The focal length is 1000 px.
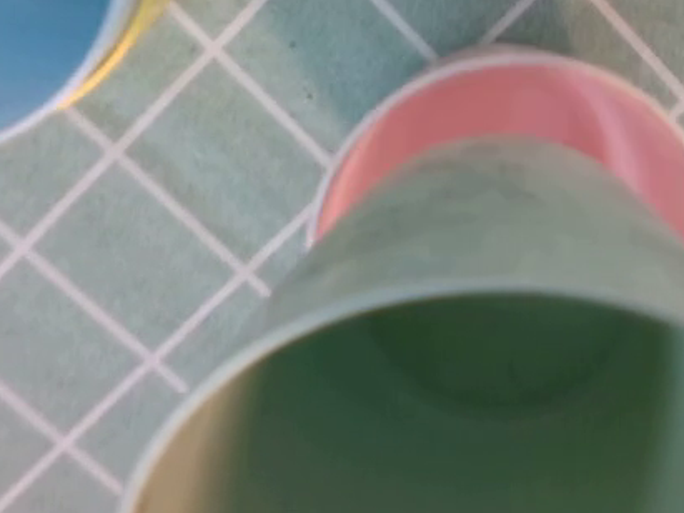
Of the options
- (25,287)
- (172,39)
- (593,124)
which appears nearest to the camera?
(593,124)

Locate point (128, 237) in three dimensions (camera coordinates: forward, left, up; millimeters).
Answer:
(271, 57, 5)

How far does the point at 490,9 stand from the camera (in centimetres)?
24.3

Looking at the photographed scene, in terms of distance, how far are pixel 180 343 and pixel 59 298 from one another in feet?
0.114

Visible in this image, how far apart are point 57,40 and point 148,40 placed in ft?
0.095

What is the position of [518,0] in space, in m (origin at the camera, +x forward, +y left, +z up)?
(0.242, -0.043, 0.062)

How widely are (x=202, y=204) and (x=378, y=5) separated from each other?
0.228ft

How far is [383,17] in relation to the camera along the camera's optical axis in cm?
24.6

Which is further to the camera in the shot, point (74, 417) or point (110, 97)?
point (74, 417)

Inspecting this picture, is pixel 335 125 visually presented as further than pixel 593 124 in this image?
Yes

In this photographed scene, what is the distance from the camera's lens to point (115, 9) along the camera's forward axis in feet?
0.531

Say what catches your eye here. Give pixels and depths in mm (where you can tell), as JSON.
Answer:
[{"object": "pink cup", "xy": [653, 154], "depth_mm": 231}, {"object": "pale green cup", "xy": [503, 237]}]

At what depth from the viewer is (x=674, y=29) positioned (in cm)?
24.1

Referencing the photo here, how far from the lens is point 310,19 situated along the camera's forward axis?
24.8cm

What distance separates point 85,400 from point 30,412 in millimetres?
16

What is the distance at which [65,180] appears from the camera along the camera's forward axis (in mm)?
268

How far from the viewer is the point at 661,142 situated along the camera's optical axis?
230mm

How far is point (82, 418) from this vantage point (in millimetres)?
291
